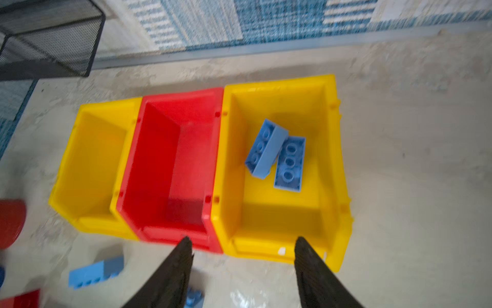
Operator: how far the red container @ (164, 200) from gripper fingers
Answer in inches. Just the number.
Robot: 8.2
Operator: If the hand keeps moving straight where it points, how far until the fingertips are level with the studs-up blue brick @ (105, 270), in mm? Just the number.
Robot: 85
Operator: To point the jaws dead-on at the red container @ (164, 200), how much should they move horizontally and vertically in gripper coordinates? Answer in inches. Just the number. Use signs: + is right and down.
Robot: (-4.8, 3.6)
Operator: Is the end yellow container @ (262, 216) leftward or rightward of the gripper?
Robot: right
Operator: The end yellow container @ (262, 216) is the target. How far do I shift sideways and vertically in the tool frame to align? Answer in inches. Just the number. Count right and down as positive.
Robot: (0.9, 3.3)
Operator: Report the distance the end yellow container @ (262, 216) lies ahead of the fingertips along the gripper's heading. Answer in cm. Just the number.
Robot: 10.5
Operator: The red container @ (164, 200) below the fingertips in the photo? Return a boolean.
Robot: false
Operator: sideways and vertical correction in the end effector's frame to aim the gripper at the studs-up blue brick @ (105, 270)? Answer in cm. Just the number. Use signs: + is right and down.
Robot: (-19.6, 16.0)
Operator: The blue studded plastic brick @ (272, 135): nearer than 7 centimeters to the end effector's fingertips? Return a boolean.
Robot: false
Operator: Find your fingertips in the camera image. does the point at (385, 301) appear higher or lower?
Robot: lower
